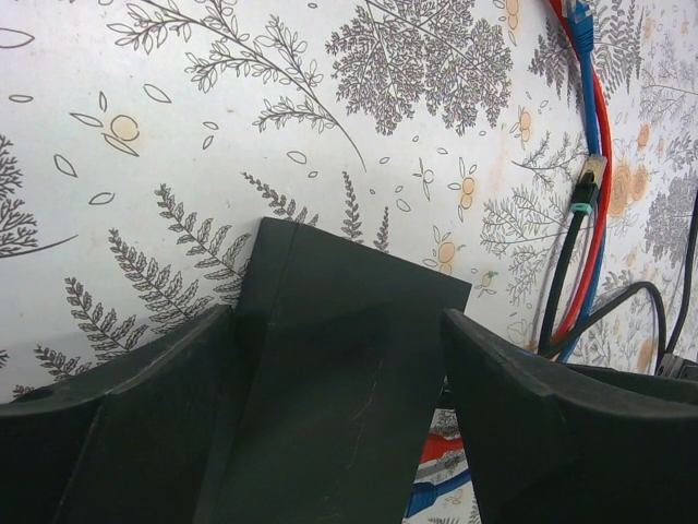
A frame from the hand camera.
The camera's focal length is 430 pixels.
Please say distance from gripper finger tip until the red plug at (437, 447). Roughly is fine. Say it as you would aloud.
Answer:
twelve centimetres
